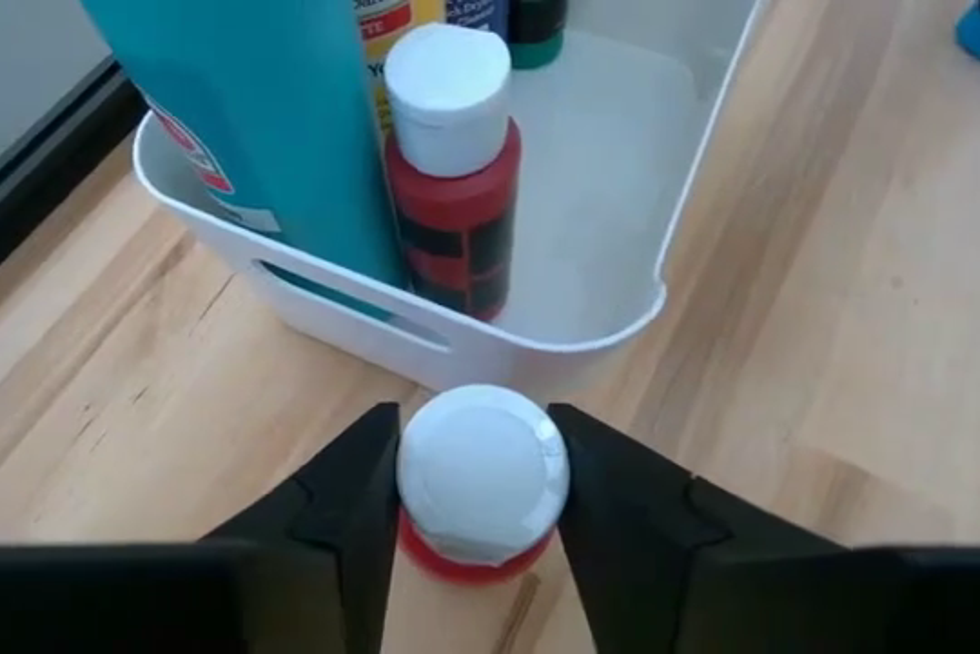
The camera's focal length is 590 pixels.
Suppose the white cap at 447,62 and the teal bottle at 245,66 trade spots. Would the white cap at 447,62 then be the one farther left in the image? Yes
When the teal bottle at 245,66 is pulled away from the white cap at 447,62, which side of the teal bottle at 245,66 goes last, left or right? Right
